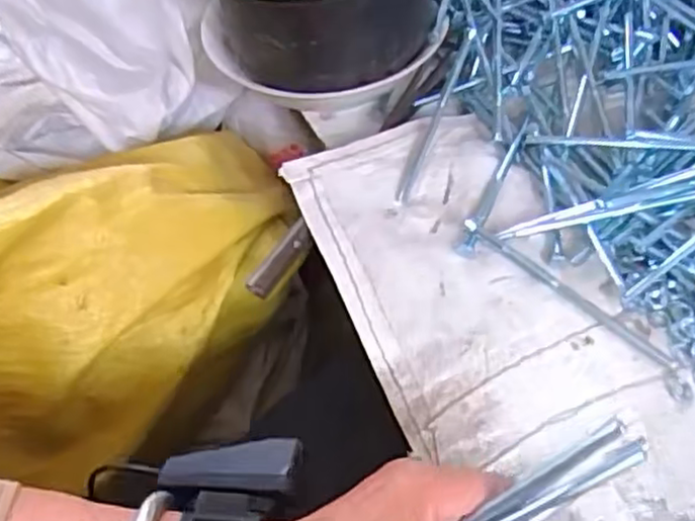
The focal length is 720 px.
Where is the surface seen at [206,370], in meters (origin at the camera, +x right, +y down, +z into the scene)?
(-0.113, 0.086, 0.576)

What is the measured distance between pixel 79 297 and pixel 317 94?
21.2 centimetres

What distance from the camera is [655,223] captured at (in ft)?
1.520

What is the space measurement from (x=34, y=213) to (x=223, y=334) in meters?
0.180

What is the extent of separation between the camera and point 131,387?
0.508 meters

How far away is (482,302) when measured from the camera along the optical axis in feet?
1.452

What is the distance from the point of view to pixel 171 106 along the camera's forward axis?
0.587m

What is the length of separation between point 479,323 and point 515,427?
62mm

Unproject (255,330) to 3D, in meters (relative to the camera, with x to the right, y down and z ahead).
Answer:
(-0.078, 0.057, 0.600)

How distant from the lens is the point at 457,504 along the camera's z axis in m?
0.316

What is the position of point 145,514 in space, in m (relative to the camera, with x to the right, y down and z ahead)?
(-0.094, 0.116, 0.337)

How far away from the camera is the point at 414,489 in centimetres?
31.6

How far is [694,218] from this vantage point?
46.1 cm

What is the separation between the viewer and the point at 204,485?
35.7 cm

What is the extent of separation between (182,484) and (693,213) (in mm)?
346

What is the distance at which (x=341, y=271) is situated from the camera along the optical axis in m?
0.472

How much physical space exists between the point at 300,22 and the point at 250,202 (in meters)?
0.169

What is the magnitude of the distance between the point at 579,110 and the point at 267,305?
11.25 inches

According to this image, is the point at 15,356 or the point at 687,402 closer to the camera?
the point at 687,402
